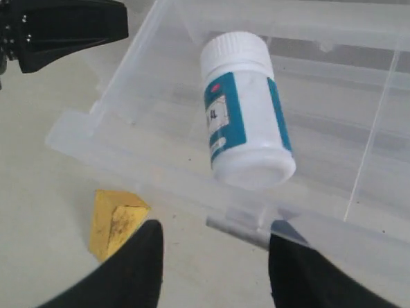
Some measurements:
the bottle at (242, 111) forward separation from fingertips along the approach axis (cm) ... 0.6
